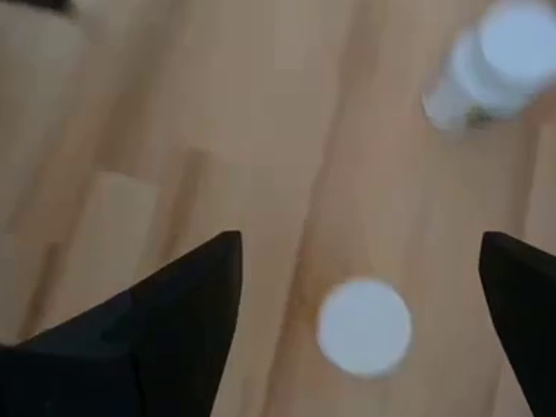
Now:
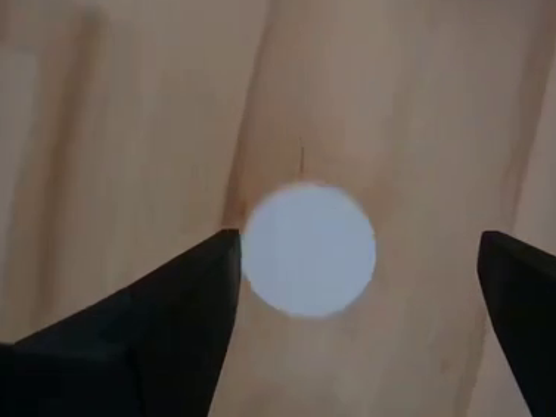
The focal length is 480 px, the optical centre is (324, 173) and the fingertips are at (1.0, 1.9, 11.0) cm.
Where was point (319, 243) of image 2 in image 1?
[375, 320]
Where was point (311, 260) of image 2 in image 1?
[370, 331]
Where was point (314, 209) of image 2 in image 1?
[368, 297]
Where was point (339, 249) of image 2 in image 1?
[390, 323]
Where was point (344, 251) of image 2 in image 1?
[393, 324]
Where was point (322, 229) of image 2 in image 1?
[377, 310]
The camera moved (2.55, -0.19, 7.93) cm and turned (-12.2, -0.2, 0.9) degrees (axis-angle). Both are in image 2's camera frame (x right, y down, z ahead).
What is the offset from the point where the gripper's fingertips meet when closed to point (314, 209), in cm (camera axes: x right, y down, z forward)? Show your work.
Match in image 1: (368, 297)
Lens distortion: small
Without the rotation = (368, 297) rotated by (12.2, 0.2, -0.9) degrees = (369, 191)
Parallax in x = 369 - 314 = 55 px
Pixels from centre = 369 - 324 = 45 px
Depth = (focal length × move right - pixels from centre × move ahead) / parallax = (480 × 2.55 - 45 × 7.93) / 55 = (1224 - 356.85) / 55 = 867.15 / 55 = 15.8 cm
Right of the camera = (x - centre x) × depth / focal length = (314 - 324) × 15.8 / 480 = -0.3 cm
Down from the camera = (y - centre y) × depth / focal length = (209 - 173) × 15.8 / 480 = 1.2 cm
From the fingertips = (right, down, depth) - fingertips = (-0.3, 1.2, 15.8) - (1.0, 1.9, 11.0) = (-1.3, -0.7, 4.8) cm
Would closing now pinch that exact spot? no
